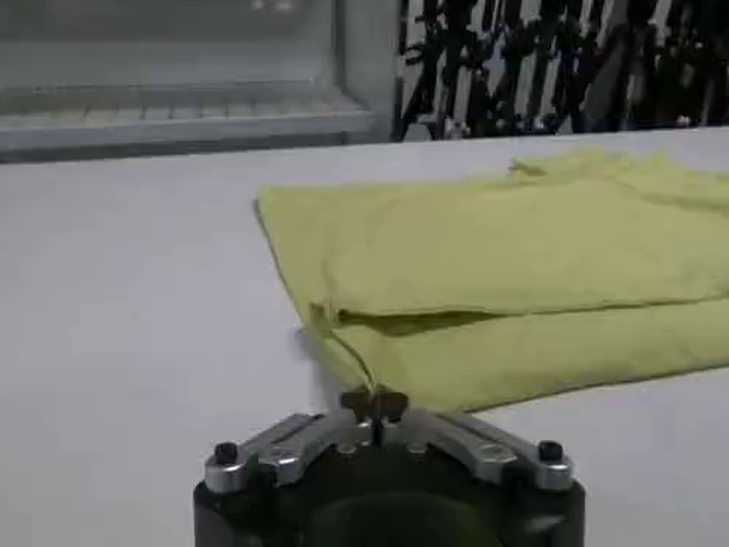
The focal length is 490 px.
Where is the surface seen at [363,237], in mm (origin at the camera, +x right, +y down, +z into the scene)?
(-2, -28, 379)

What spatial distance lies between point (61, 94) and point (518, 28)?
1.102 meters

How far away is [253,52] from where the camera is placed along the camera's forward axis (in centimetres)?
126.7

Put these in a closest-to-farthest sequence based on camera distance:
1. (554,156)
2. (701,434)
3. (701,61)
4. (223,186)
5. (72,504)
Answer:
(72,504), (701,434), (223,186), (554,156), (701,61)

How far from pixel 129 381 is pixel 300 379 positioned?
8.7 centimetres

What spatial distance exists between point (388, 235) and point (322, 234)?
0.051m

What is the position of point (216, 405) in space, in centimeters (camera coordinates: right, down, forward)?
(-7.2, 6.4, 23.3)

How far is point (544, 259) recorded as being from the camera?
0.356 metres

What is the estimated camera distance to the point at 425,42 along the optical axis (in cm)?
127.7

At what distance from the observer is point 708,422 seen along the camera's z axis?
23.8 centimetres

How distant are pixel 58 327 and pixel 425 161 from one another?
42.0 centimetres

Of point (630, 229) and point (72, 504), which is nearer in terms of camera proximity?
point (72, 504)

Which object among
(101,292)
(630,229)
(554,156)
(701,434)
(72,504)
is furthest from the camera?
(554,156)

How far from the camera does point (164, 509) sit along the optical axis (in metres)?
0.184

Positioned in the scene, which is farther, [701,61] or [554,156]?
[701,61]

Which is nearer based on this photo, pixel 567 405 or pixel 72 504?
pixel 72 504

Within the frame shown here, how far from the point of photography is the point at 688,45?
130.6cm

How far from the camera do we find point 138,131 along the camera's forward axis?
93.8cm

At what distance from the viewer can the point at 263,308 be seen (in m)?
0.307

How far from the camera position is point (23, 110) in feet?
3.281

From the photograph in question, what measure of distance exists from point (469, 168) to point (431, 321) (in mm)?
313

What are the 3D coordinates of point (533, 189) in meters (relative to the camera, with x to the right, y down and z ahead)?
(0.159, -0.079, 0.472)

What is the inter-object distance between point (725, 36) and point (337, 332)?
163.5 cm
